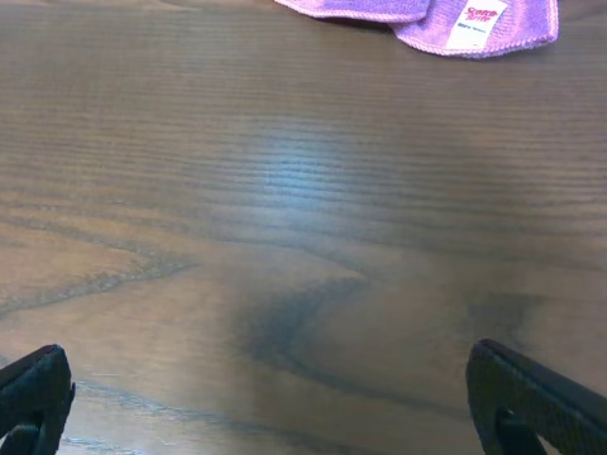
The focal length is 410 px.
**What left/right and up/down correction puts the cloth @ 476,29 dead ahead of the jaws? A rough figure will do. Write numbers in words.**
Right thirteen centimetres / up eight centimetres.

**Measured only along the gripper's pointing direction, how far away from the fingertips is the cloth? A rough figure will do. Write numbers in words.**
Twenty centimetres.

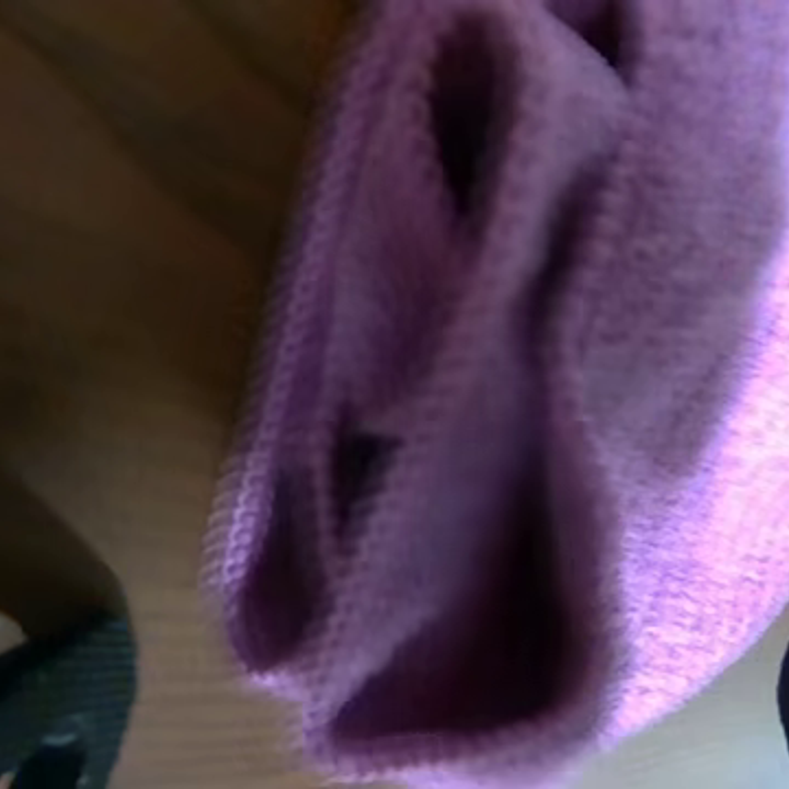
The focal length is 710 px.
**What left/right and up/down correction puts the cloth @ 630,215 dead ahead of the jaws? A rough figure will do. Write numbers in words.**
Right two centimetres / up six centimetres.

